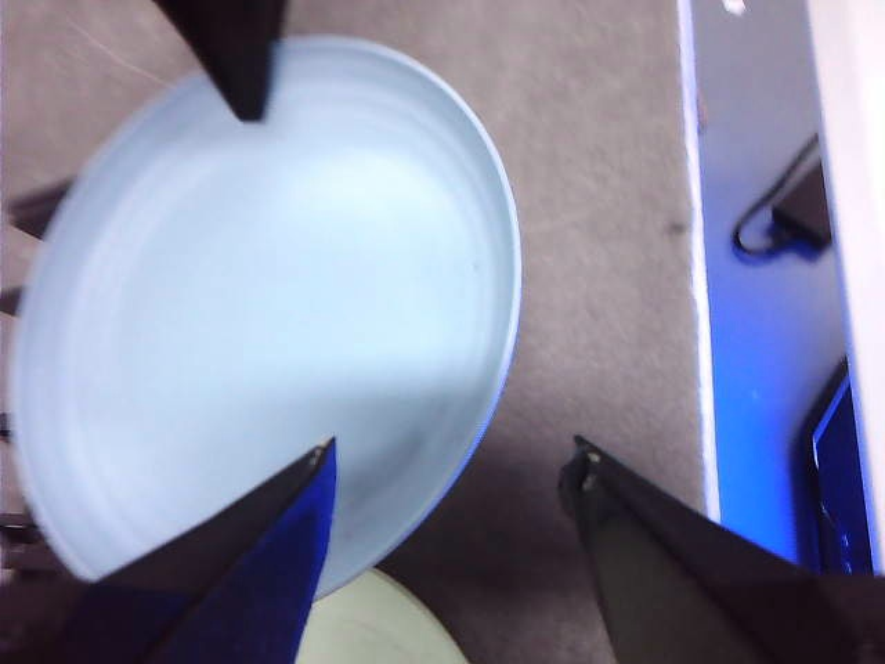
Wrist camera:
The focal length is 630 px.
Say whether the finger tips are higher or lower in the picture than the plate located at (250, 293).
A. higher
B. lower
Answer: B. lower
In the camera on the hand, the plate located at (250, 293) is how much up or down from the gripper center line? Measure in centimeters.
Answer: Up: 0.3 centimeters.
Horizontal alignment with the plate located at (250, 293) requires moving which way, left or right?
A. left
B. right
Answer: A. left
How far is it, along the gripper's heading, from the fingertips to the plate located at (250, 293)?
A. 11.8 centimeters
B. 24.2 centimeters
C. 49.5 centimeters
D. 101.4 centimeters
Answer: A. 11.8 centimeters
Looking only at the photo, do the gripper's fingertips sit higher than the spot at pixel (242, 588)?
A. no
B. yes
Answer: B. yes
